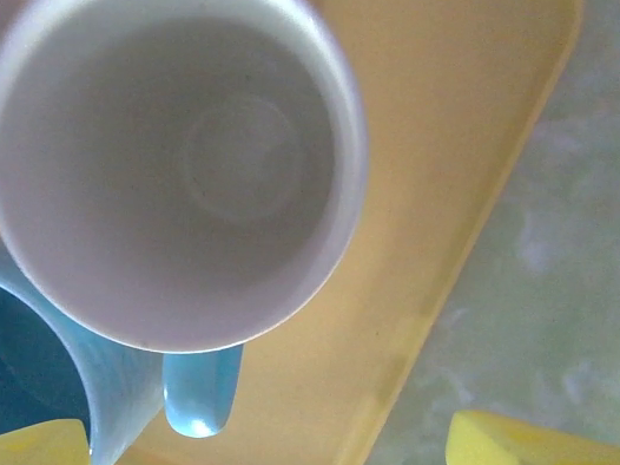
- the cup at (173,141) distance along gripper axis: 115 millimetres
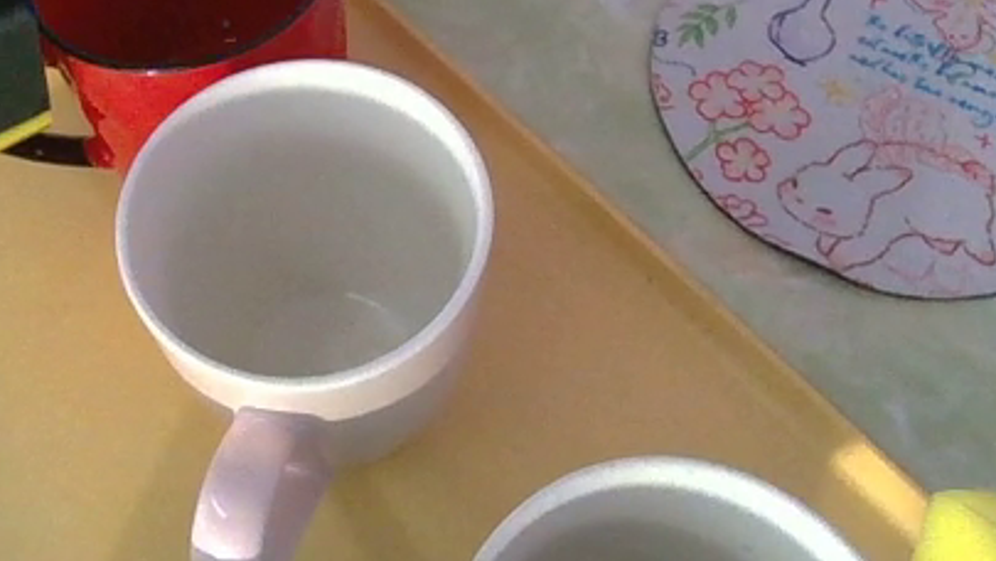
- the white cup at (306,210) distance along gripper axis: 167 millimetres
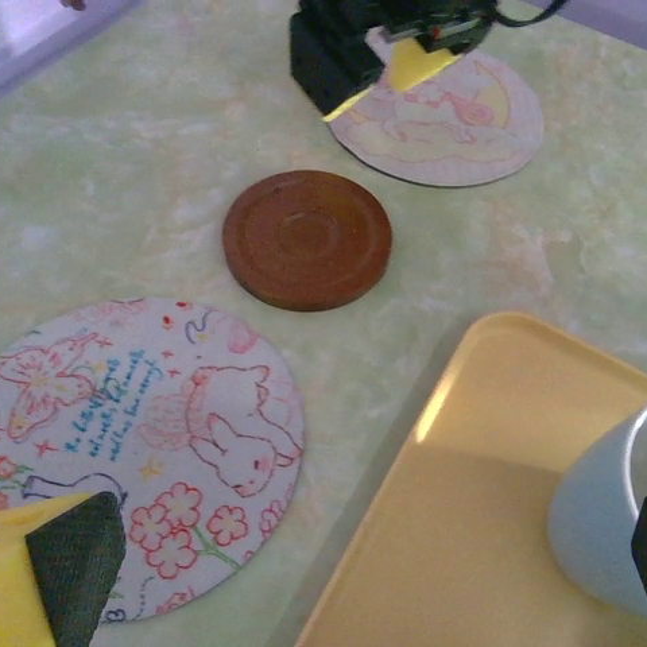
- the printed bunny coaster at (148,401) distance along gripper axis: 161 millimetres
